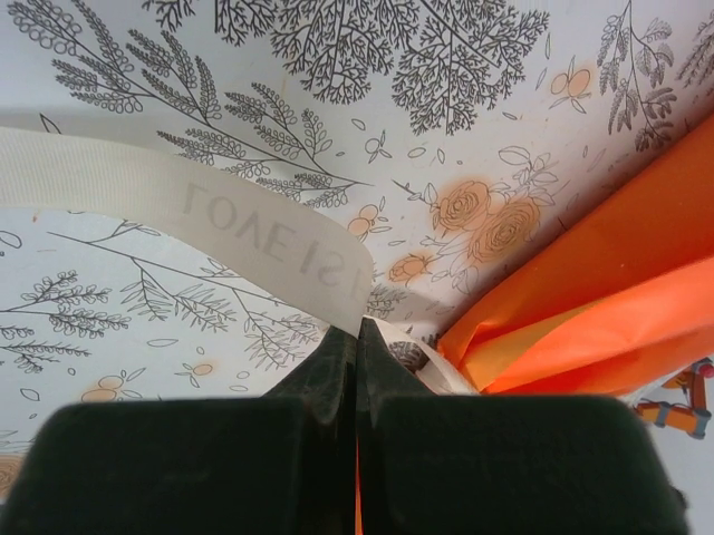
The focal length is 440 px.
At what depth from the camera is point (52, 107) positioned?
0.352 feet

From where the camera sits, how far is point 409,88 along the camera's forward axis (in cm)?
14.6

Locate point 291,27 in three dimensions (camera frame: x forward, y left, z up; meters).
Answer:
(0.118, 0.017, 0.065)

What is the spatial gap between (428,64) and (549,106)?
0.219 ft

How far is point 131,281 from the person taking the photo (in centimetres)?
15.2

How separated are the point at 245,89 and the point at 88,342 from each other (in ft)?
0.365

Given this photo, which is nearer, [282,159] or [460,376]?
[282,159]

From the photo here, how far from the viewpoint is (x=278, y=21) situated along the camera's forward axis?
0.379 ft

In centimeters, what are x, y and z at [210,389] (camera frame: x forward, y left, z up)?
(21.4, 7.0, -6.0)

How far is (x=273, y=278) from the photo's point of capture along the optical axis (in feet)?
0.461

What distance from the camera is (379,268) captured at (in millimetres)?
204

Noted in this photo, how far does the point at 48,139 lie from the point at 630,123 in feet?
0.780

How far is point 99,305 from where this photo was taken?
0.153 meters

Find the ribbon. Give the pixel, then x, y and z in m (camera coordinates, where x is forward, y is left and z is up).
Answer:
[223,212], at (0.136, 0.040, 0.017)

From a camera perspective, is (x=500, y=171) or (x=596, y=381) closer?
(x=500, y=171)

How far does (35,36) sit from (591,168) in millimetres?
231

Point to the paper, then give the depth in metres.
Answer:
(625,290), 0.199 metres

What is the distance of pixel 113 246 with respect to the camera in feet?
0.460

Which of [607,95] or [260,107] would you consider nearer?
[260,107]
